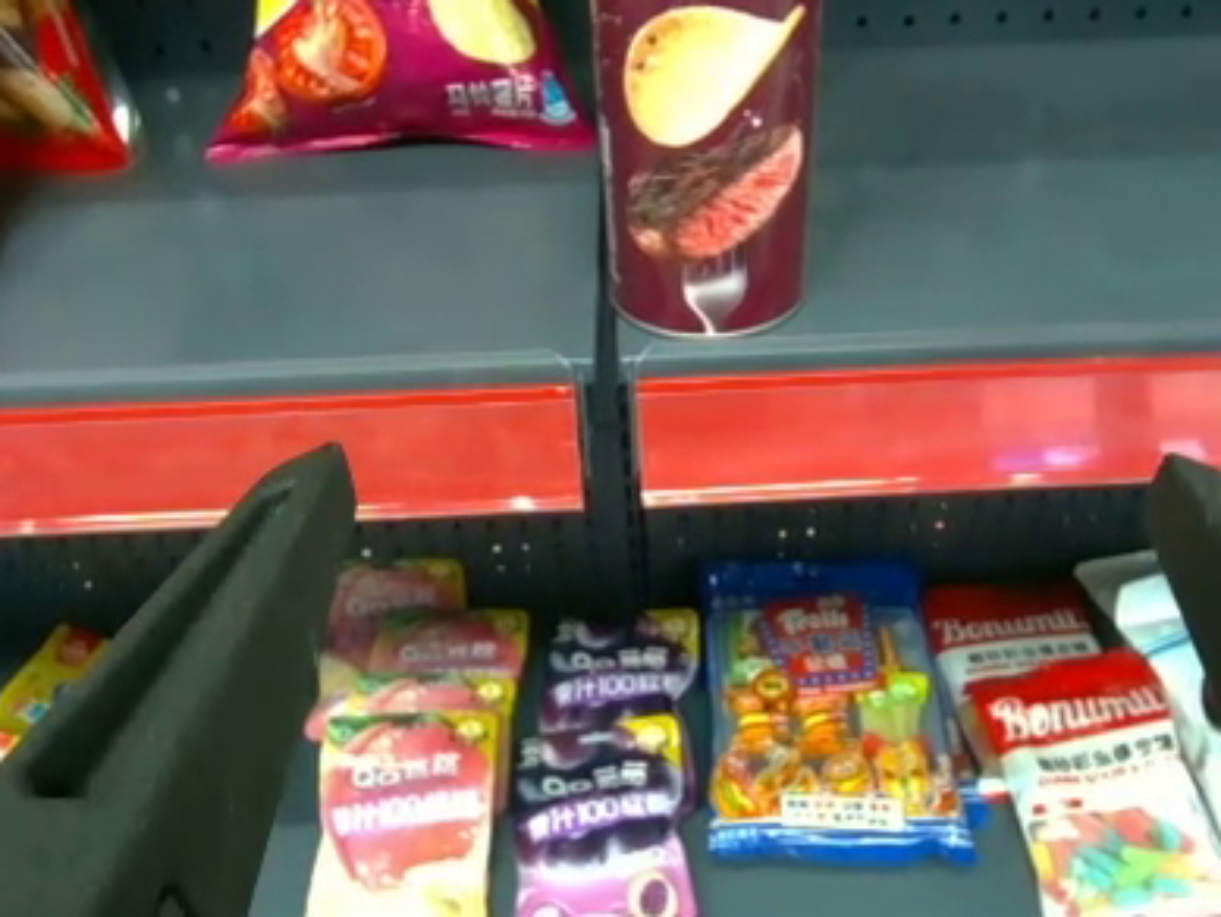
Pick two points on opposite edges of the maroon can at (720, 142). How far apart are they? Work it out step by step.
Physical size ≈ 6.1 cm
Edge pixels: (604, 142), (811, 142)
Size in pixels = 811 - 604 = 207 px
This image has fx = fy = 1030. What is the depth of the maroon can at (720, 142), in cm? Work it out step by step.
Distance = focal length × physical size / size in pixels = 1030 × 6.1 / 207 = 30.4 cm
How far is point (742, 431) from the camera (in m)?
0.32
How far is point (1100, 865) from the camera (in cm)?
62.4
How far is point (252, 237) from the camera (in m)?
0.39
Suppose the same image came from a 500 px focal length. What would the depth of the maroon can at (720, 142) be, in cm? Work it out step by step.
Distance = focal length × physical size / size in pixels = 500 × 6.1 / 207 = 14.7 cm
